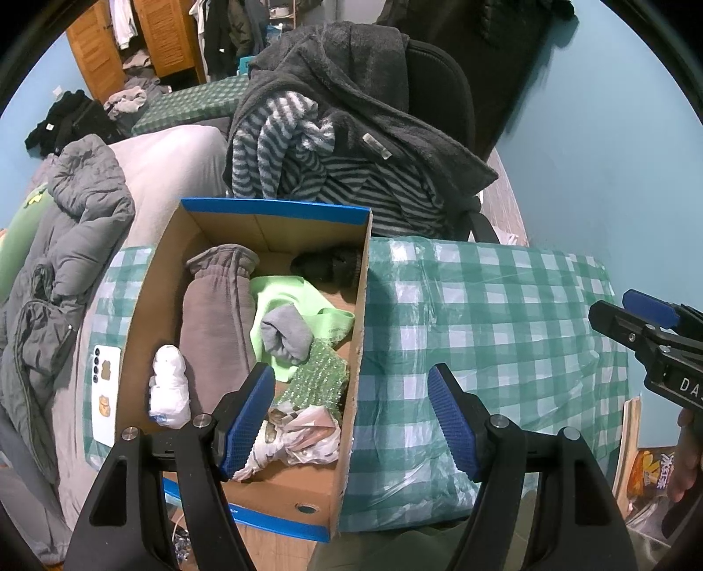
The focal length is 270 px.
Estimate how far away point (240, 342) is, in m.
0.279
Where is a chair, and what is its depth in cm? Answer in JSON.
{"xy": [440, 97], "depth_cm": 37.1}
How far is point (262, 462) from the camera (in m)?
0.231
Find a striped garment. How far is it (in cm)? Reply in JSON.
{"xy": [308, 167], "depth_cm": 47.7}
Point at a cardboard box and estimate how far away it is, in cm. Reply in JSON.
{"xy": [356, 387], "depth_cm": 19.4}
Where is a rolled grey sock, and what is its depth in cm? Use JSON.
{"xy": [286, 332], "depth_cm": 27.6}
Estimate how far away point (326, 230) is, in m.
0.288
